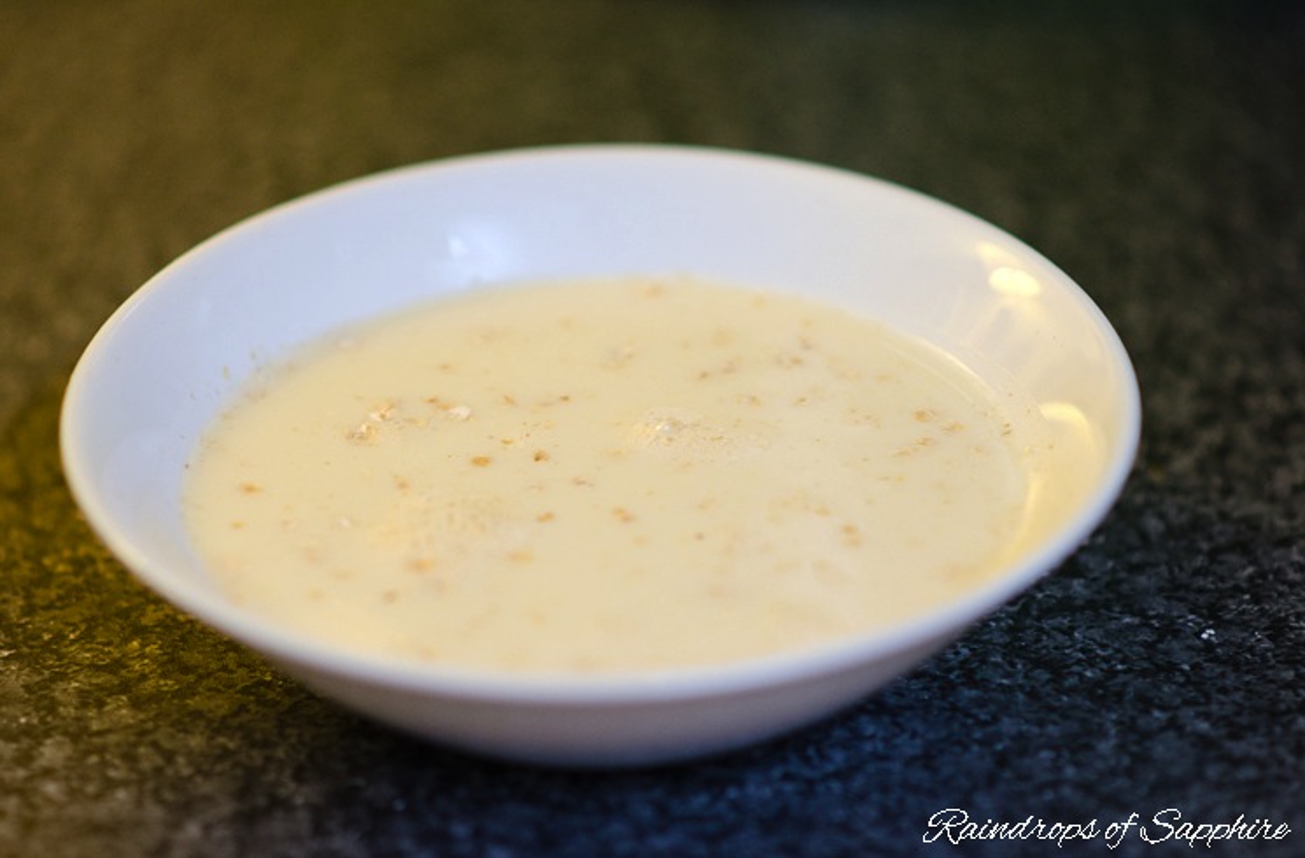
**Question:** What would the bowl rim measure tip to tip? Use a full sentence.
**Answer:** The physical length of the bowl rim comes to roughly 154 mm.

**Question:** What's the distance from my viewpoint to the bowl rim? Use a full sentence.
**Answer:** The bowl rim has a depth from the camera of 348 mm.

